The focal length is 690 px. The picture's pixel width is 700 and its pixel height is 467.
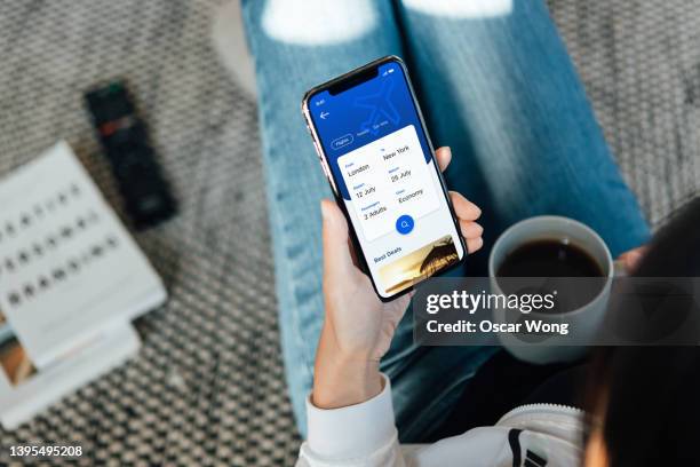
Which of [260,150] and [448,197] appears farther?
[260,150]

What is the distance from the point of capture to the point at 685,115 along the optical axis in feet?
3.14

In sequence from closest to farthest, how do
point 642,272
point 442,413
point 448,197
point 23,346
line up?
point 642,272 → point 448,197 → point 442,413 → point 23,346

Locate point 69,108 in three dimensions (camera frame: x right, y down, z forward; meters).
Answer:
(-0.42, -0.19, 1.03)

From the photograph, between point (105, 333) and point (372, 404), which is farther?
point (105, 333)

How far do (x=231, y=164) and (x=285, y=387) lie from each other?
34 cm

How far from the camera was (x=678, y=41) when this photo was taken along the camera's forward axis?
982 mm

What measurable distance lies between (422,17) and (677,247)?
1.33ft

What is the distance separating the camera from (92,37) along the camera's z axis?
107cm

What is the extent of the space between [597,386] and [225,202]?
2.43 ft

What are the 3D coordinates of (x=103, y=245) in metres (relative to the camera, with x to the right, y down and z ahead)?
(-0.33, 0.02, 0.93)

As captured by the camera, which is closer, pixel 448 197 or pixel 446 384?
pixel 448 197

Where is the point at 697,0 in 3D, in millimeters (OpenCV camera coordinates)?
(479, -321, 951)

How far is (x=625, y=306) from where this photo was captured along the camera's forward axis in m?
0.46

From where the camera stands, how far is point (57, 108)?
1.03 m

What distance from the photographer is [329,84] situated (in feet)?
1.51

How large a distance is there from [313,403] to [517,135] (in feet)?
0.99

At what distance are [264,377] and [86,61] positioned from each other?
0.56m

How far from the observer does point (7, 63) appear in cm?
105

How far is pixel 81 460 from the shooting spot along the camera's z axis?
0.88 metres

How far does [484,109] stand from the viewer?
639 mm

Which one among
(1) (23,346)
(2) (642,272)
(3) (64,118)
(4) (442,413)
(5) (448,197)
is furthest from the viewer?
(3) (64,118)

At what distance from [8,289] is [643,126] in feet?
2.92
